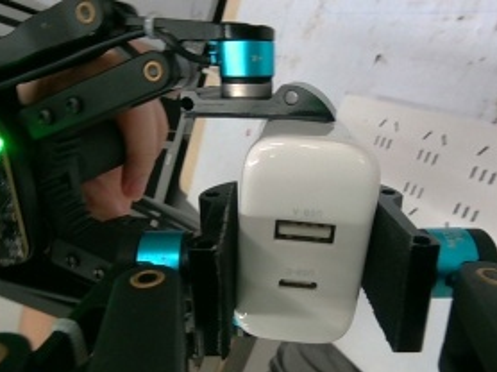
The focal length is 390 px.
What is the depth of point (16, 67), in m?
0.11
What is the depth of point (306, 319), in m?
0.10
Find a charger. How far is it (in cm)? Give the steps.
Location: (310, 215)
Endpoints: (239, 223), (368, 239)
Span in pixels = √((368 − 239)² + (239 − 223)²) = 130 px
Actual span ≈ 3.2 cm
Distance = focal length × actual span ÷ span in pixels = 390 × 3.2 ÷ 130 = 9.6 cm
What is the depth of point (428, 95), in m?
0.31
